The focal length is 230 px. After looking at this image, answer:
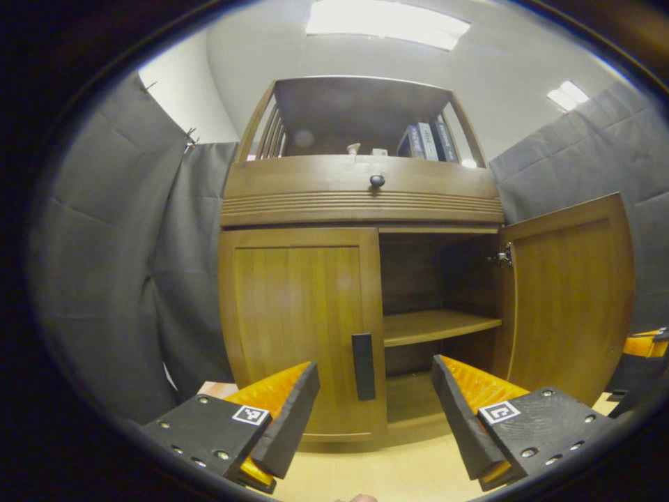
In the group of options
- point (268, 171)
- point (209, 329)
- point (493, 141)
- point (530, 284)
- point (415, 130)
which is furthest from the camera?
point (493, 141)

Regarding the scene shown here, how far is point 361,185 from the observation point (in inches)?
15.74

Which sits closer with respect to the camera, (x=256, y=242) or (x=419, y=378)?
(x=256, y=242)

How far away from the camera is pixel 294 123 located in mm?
774

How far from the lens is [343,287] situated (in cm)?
36.6

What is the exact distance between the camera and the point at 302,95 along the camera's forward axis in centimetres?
62.6

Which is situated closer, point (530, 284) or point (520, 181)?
point (530, 284)

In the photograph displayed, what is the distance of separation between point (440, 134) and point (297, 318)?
0.738m

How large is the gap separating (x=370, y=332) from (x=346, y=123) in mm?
860

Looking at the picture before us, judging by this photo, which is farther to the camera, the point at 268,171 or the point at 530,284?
the point at 268,171

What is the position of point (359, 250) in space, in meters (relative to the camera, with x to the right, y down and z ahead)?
(0.043, -0.001, 0.376)

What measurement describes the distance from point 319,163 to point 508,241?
1.409 feet

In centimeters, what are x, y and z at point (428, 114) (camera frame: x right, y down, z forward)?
(34.2, -62.4, 67.5)

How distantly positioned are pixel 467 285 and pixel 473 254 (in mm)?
103

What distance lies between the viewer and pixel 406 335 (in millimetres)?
387

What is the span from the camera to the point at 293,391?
0.105m

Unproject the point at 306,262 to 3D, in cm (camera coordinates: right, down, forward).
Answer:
(-4.7, 2.1, 36.8)

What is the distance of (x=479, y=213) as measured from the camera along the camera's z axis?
0.384m

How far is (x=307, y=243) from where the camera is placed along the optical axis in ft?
1.219

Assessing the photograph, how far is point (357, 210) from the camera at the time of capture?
38.6cm

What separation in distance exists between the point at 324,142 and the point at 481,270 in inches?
32.24

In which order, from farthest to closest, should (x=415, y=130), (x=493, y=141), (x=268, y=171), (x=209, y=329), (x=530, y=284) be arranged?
(x=493, y=141) > (x=209, y=329) > (x=415, y=130) > (x=268, y=171) > (x=530, y=284)

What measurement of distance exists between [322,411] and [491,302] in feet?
1.532
